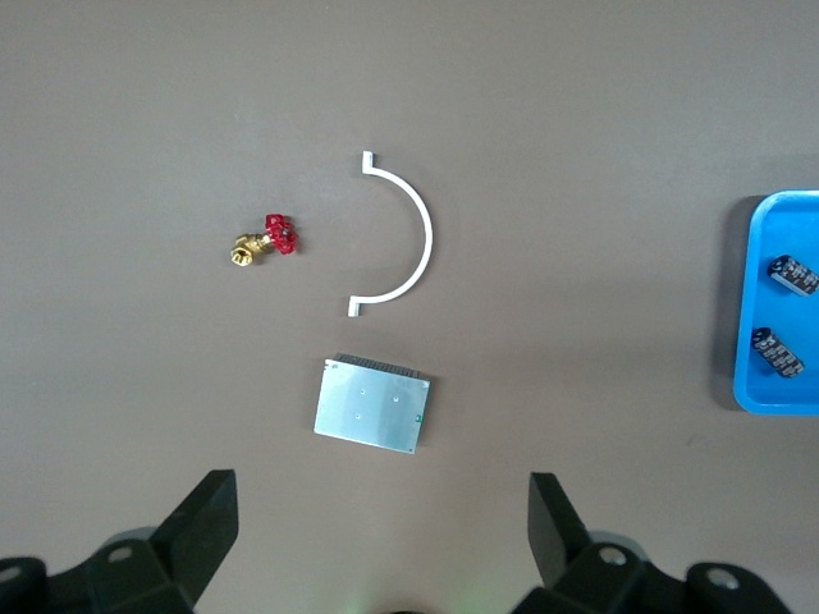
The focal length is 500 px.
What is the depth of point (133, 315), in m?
0.649
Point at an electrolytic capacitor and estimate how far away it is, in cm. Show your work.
Pixel: (765, 342)
Endpoints: (754, 330), (795, 374)
Apparent size = √((795 - 754)² + (374 - 330)²) = 60 px
True size ≈ 6.6 cm
Distance from the camera = focal length × true size / apparent size = 500 × 6.6 / 60 = 55.0 cm
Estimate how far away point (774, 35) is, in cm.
54.8
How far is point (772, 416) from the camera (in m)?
0.621
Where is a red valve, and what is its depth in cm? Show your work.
Pixel: (283, 236)
Endpoints: (271, 213), (291, 252)
Apparent size = √((291 - 271)² + (252 - 213)²) = 44 px
True size ≈ 5.1 cm
Distance from the camera = focal length × true size / apparent size = 500 × 5.1 / 44 = 58.0 cm
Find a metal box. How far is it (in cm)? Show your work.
Pixel: (371, 399)
Endpoints: (320, 391), (424, 414)
Apparent size = √((424 - 320)² + (414 - 391)²) = 107 px
True size ≈ 13.1 cm
Distance from the camera = focal length × true size / apparent size = 500 × 13.1 / 107 = 61.2 cm
